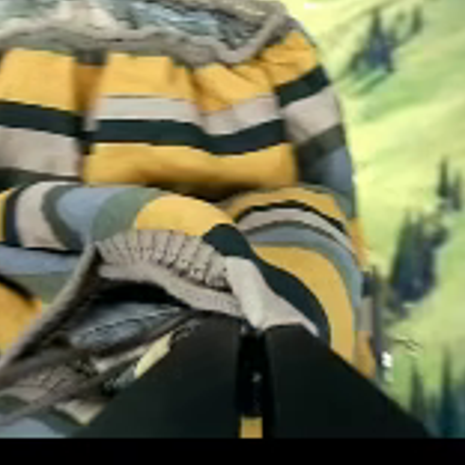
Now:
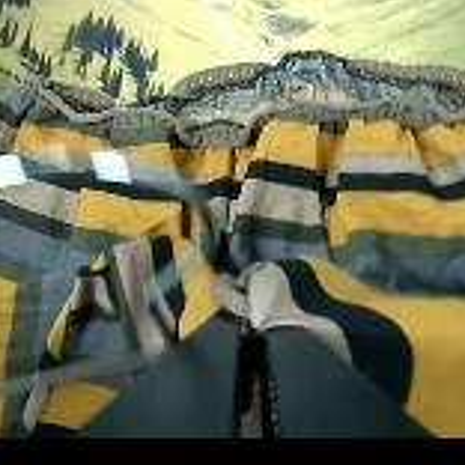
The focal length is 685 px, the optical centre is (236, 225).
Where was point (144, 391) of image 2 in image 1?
on the gripper
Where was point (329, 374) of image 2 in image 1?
on the gripper
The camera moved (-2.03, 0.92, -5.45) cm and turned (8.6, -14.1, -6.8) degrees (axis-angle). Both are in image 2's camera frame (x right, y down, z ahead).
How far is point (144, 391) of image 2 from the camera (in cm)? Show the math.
Same point in image 1: it moves with the camera, so can't triangulate
Depth by eye ≈ 11.1 cm
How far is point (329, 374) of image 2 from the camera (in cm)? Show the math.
Same point in image 1: it moves with the camera, so can't triangulate
Depth by eye ≈ 11.9 cm
